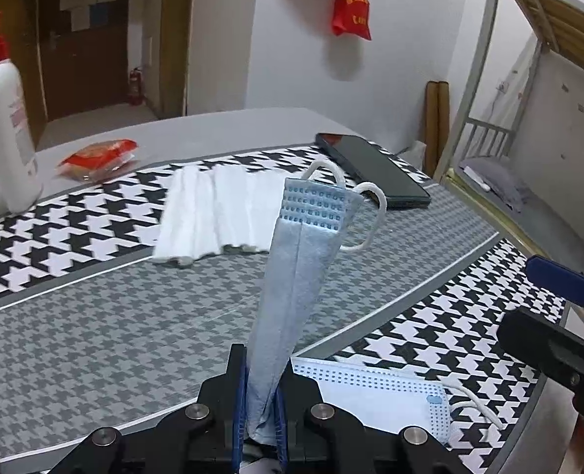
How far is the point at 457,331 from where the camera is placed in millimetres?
183

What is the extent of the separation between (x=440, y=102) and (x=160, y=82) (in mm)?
2249

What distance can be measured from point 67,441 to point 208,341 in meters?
0.092

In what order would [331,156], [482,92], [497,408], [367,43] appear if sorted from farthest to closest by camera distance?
1. [482,92]
2. [367,43]
3. [331,156]
4. [497,408]

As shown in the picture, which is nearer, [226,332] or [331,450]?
[331,450]

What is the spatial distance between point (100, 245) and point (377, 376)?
0.197 meters

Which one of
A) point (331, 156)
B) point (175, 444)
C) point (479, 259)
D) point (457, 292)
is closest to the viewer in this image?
point (175, 444)

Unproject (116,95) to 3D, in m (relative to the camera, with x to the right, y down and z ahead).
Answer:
(-1.988, -1.759, 2.882)

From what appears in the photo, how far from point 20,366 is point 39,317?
36 mm

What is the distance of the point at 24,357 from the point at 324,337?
175 millimetres

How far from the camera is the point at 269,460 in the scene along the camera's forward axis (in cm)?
10.5

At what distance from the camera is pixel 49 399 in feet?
0.319

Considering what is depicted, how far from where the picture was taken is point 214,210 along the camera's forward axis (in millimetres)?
228

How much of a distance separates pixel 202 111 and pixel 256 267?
171.9cm

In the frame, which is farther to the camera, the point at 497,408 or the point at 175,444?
the point at 497,408

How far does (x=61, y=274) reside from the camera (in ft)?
0.522

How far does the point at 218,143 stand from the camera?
34.5cm

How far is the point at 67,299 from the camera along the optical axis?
0.479ft

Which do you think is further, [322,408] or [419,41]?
[419,41]

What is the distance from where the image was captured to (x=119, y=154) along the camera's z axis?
0.256 meters

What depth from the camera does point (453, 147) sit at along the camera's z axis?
1.162 metres

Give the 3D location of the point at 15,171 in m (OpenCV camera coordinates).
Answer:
(-0.236, -0.068, 0.178)

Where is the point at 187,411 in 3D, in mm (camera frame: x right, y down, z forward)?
(-28, 48, 70)
